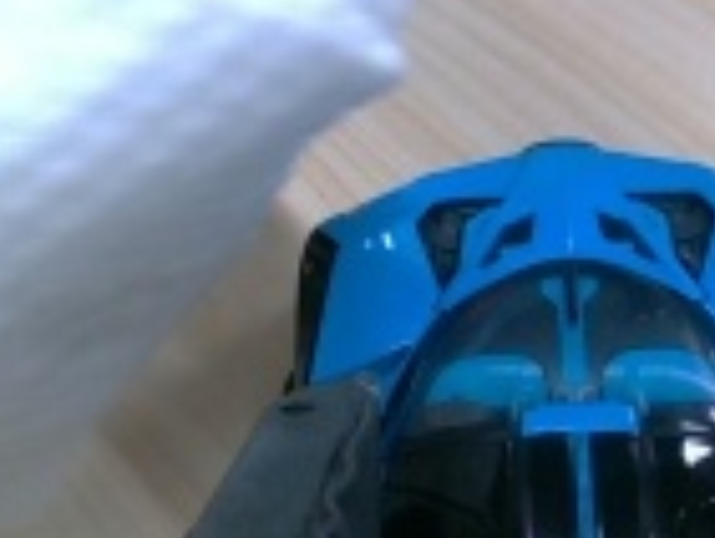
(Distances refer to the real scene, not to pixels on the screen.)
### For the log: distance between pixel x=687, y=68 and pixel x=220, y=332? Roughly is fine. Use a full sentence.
Taking depth into account, pixel x=687, y=68 and pixel x=220, y=332 are 92 mm apart.

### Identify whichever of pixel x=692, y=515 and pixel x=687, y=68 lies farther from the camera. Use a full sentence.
Of the two, pixel x=692, y=515 and pixel x=687, y=68, the farther is pixel x=687, y=68.

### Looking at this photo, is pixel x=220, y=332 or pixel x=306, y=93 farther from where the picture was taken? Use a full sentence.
Given pixel x=220, y=332 and pixel x=306, y=93, the farther one from the lens is pixel x=220, y=332.

